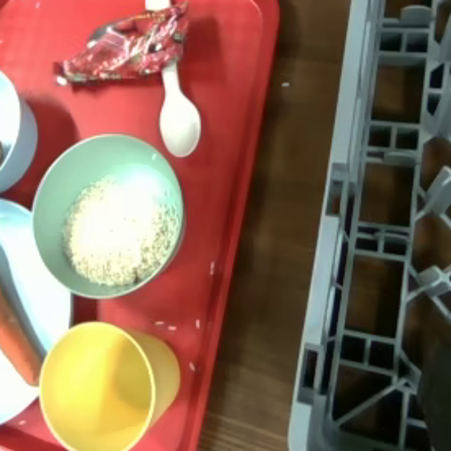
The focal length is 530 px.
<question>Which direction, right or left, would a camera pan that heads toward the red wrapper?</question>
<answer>left</answer>
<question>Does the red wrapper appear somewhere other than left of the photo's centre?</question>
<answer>no</answer>
